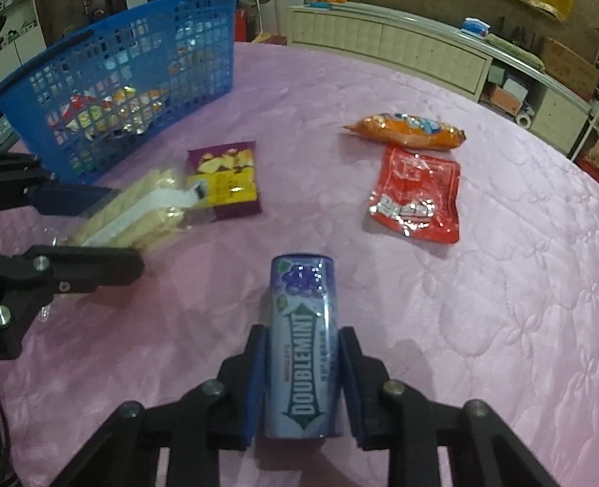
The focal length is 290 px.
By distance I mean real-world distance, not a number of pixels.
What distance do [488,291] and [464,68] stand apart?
143.8 centimetres

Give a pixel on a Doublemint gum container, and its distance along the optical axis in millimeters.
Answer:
(303, 345), 99 millimeters

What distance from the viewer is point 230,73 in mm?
263

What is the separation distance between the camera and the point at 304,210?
6.76 inches

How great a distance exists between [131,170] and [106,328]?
13.7 centimetres

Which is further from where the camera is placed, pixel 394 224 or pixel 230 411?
pixel 394 224

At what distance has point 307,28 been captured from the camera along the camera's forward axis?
1288 millimetres

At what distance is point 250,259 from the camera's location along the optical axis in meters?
0.15

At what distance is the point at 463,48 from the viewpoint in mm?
946

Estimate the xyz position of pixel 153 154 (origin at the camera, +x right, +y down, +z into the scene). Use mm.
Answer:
(-125, -78, 213)

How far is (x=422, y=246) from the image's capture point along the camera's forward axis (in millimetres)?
157

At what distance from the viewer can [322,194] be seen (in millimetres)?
180

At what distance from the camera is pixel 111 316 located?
128 mm

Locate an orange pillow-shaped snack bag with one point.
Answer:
(408, 129)

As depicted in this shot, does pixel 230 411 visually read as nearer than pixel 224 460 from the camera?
Yes

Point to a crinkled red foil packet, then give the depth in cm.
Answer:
(417, 196), 17.1 cm

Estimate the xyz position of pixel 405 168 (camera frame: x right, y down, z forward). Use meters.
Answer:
(0.075, -0.054, 0.189)

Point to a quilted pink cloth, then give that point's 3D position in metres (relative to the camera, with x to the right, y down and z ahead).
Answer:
[510,271], at (0.136, 0.016, 0.146)

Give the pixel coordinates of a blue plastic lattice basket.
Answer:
(125,85)

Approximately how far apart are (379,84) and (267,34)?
1951 mm

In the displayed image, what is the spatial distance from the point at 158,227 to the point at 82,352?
91 mm

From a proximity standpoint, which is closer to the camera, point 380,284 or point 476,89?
point 380,284
